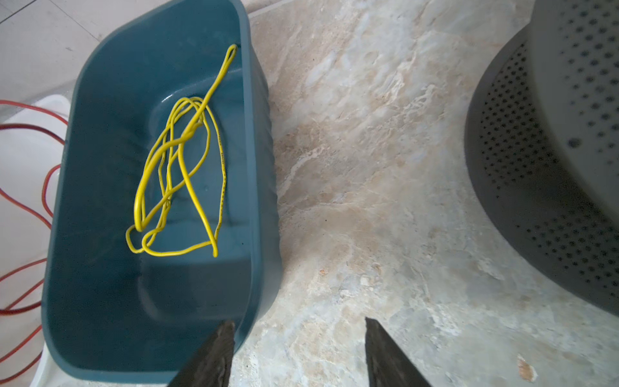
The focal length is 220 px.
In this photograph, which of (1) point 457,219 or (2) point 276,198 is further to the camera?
(2) point 276,198

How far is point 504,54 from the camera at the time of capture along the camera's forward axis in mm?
149

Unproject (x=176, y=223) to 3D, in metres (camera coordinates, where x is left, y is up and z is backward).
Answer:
(0.117, -0.013, -0.208)

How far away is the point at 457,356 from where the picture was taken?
0.425 feet

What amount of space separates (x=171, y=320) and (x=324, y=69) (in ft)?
0.799

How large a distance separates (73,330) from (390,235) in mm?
218

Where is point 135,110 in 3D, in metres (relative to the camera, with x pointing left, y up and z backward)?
(0.166, 0.094, -0.222)

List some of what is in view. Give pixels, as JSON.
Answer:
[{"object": "thin yellow wire", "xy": [187, 135]}, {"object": "blue bin", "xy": [264, 168]}, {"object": "dark grey spool", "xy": [550, 138]}]

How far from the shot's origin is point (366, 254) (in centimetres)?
15.5

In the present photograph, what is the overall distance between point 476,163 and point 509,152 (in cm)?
1.8

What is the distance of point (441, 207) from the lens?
5.76 inches

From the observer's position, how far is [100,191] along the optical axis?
183mm

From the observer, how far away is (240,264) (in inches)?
7.10

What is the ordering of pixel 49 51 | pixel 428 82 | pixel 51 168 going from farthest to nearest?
1. pixel 49 51
2. pixel 51 168
3. pixel 428 82

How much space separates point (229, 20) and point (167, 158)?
0.434 feet

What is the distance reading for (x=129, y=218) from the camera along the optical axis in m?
0.197

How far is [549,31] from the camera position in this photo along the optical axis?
8.7 centimetres
